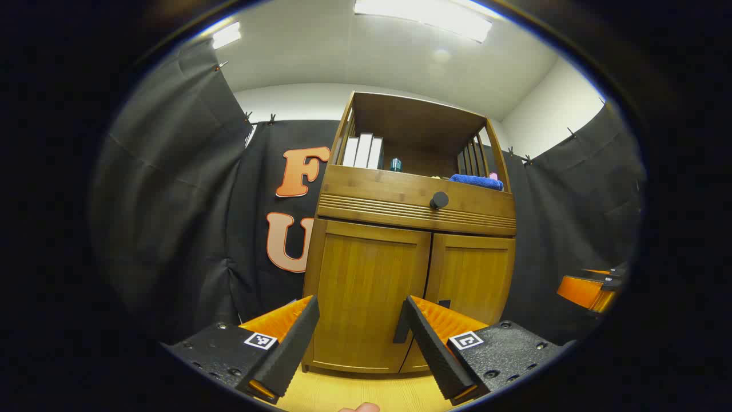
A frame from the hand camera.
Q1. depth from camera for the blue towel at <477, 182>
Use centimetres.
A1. 46.0

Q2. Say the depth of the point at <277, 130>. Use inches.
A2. 38.3

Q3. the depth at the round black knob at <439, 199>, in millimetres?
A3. 384

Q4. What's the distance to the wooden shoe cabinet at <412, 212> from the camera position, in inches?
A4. 16.3

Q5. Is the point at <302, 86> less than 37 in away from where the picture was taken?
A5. no

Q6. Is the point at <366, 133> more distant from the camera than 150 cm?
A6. no

